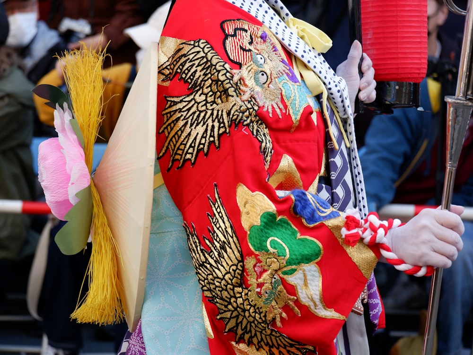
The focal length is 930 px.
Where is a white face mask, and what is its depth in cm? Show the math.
Pixel: (21, 29)
Opposite edges: (13, 47), (30, 12)
Size in the image = sqrt((30 - 13)**2 + (47 - 12)**2) = 39 px
Real size ~ 11.7 cm
Depth = focal length * real size / size in the image = 930 * 11.7 / 39 = 279.0 cm
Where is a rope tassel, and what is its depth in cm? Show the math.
Pixel: (378, 237)
Opposite edges: (345, 214), (429, 275)
Size in the image = sqrt((429 - 345)**2 + (275 - 214)**2) = 104 px
Real size ~ 13.8 cm
Depth = focal length * real size / size in the image = 930 * 13.8 / 104 = 123.4 cm
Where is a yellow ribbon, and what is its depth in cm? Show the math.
Pixel: (309, 74)
Opposite edges: (300, 19), (337, 148)
Size in the image = sqrt((337 - 300)**2 + (148 - 19)**2) = 134 px
Real size ~ 20.3 cm
Depth = focal length * real size / size in the image = 930 * 20.3 / 134 = 140.9 cm
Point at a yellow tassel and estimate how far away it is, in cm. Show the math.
Pixel: (100, 232)
Opposite edges: (82, 45), (104, 323)
Size in the image = sqrt((104 - 82)**2 + (323 - 45)**2) = 279 px
Real size ~ 40.5 cm
Depth = focal length * real size / size in the image = 930 * 40.5 / 279 = 135.0 cm
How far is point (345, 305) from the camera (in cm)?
123.3
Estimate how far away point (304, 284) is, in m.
1.22
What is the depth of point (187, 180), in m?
1.27
